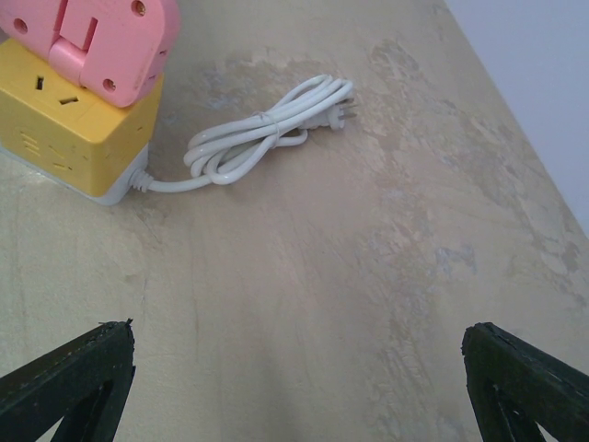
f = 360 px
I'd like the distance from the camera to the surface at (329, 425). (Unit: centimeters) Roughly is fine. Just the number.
24
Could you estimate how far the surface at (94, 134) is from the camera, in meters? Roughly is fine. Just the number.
0.16
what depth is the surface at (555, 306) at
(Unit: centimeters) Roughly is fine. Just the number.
38
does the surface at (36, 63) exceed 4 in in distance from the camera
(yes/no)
Yes
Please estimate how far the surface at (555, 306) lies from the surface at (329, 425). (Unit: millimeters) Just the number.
298
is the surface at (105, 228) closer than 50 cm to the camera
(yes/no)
Yes
